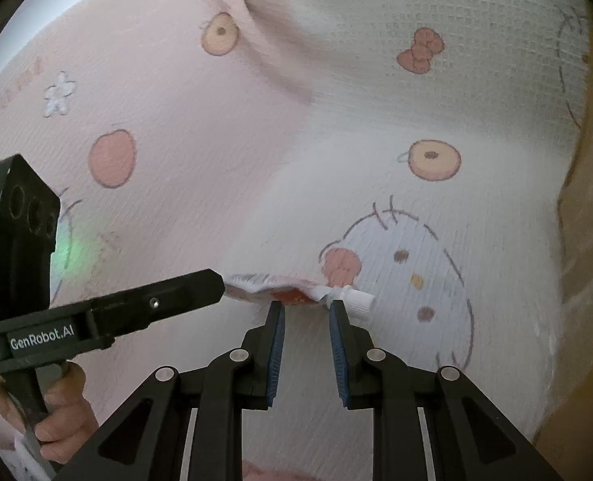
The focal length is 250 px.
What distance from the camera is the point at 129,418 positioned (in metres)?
0.045

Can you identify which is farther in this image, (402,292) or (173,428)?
(402,292)

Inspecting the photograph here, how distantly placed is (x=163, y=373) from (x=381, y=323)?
0.469 ft

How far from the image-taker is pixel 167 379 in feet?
0.203

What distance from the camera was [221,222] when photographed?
0.249 m

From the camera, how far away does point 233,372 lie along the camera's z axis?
67mm

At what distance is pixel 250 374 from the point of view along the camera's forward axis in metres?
0.071

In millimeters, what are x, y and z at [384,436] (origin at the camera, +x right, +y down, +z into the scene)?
(21, 48, 44)

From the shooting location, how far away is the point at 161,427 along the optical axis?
0.146ft

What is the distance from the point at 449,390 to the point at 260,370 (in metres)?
0.060

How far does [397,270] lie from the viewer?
0.586 ft

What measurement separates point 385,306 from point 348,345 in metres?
0.096

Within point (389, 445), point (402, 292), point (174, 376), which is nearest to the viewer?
point (389, 445)

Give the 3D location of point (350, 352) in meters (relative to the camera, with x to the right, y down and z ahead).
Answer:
(0.019, 0.039, 0.079)

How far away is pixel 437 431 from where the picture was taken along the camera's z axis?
4.9cm

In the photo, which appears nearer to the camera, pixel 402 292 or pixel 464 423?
pixel 464 423

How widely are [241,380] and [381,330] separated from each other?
0.120 metres
